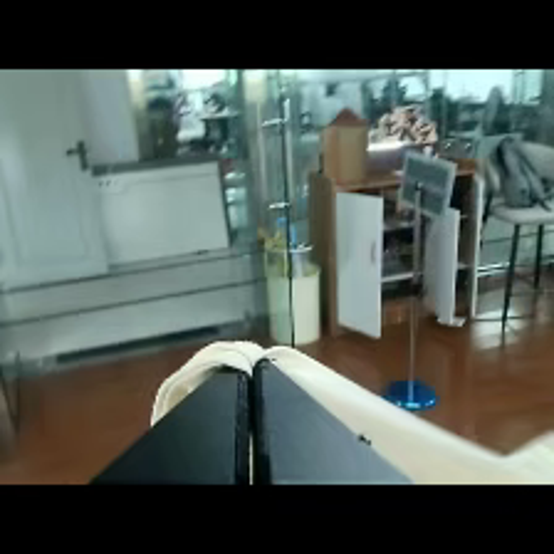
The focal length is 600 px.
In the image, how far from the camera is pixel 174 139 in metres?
2.563

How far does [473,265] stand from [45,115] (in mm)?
2030

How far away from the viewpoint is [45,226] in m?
2.487

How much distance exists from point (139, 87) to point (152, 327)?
1059mm

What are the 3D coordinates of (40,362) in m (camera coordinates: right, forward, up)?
(-0.956, 2.616, -0.334)

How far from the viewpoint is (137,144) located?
2.517 m

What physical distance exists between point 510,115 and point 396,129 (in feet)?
2.038

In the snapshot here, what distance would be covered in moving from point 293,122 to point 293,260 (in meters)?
0.616

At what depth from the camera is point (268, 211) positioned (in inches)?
110.01

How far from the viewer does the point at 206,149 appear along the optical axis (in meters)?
2.621

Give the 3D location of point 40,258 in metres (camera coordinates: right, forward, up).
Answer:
(-0.921, 2.520, 0.120)

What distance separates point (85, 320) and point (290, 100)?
52.42 inches

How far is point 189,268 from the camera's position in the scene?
9.038 ft

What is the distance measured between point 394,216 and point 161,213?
1.053m

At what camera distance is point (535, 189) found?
2.770m

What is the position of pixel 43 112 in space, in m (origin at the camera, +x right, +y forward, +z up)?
(-0.850, 2.352, 0.691)

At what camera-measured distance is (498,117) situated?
2.913 metres

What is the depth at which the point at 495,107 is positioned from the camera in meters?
2.894
